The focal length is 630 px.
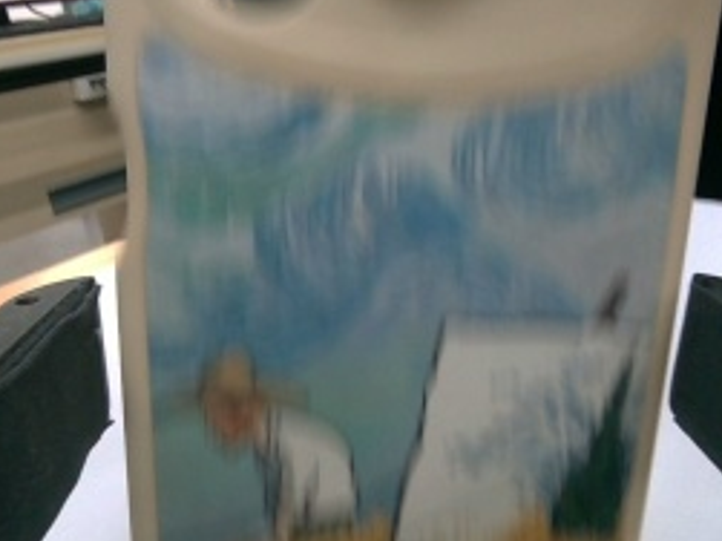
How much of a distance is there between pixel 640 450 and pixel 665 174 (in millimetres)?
46

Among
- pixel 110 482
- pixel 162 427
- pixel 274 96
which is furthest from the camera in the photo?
pixel 110 482

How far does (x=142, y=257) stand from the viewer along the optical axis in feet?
0.269

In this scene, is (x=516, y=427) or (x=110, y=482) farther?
(x=110, y=482)

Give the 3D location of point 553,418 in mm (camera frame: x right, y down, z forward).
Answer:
(24, 18, 79)

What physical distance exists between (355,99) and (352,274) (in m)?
0.019

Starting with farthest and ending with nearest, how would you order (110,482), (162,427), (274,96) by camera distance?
(110,482)
(162,427)
(274,96)

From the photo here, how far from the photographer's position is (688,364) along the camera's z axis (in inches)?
4.43

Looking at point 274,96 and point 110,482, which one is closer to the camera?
point 274,96

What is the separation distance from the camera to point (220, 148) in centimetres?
6.7

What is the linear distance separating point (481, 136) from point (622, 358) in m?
0.033

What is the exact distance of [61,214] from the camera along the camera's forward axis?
4.861ft

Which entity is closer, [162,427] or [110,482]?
[162,427]

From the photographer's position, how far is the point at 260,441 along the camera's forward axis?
0.087m

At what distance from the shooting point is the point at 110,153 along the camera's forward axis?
60.07 inches

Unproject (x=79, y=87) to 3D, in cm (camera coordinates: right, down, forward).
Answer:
(-66.4, -43.0, 141.9)

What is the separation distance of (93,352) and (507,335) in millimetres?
68

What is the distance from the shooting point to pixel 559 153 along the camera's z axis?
0.071m

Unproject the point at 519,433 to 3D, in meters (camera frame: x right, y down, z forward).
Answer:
(0.020, 0.020, 0.080)

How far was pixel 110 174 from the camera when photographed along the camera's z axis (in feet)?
5.060

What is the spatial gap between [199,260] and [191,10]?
0.089 ft

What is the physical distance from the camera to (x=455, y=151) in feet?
0.227

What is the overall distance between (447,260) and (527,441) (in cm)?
2.8
